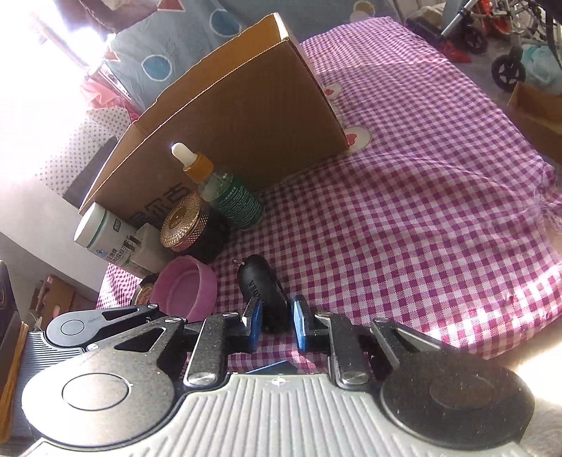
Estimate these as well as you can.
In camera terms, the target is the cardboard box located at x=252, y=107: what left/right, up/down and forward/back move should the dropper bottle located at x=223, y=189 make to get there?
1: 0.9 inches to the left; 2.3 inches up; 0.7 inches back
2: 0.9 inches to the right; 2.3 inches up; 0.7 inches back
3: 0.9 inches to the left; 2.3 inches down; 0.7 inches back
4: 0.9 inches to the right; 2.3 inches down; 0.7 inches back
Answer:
2
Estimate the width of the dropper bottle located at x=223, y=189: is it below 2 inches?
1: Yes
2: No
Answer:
1
